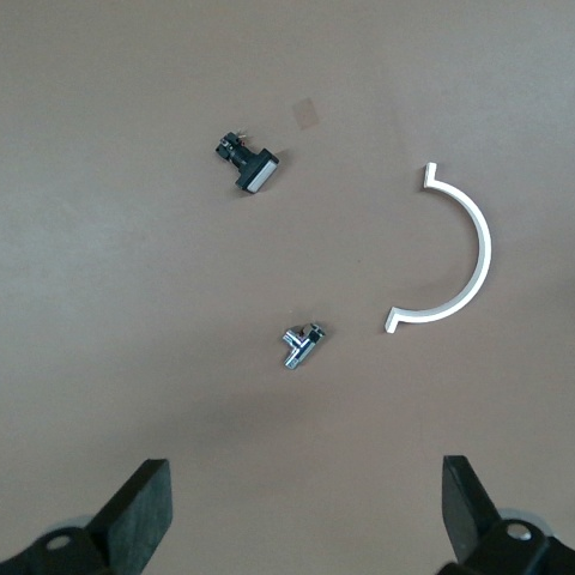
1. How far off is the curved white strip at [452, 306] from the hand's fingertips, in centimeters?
39.2 centimeters
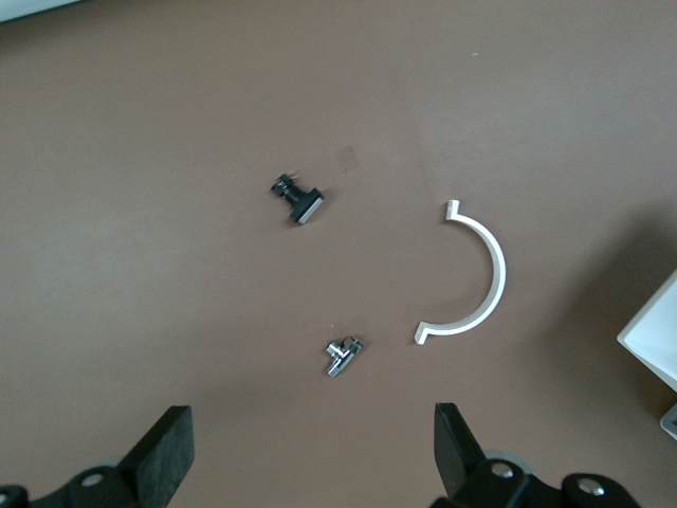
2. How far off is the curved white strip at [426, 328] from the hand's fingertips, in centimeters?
40.0 centimeters
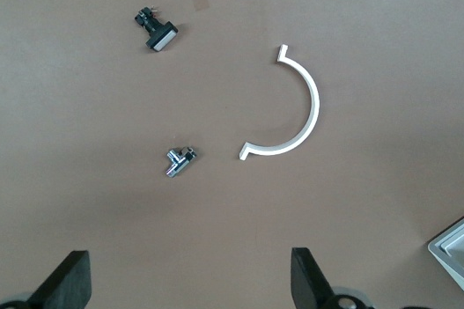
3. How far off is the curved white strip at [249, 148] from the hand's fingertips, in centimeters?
40.1 centimeters
